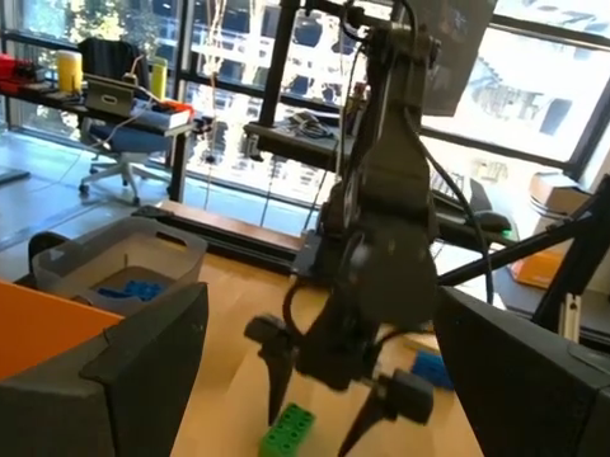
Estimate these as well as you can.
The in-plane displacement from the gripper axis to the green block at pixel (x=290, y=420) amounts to 0.005 metres to the left and 0.267 metres down.
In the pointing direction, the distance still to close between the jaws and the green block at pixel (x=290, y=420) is 0.230 metres.
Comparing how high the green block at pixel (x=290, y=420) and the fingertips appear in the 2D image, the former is lower.
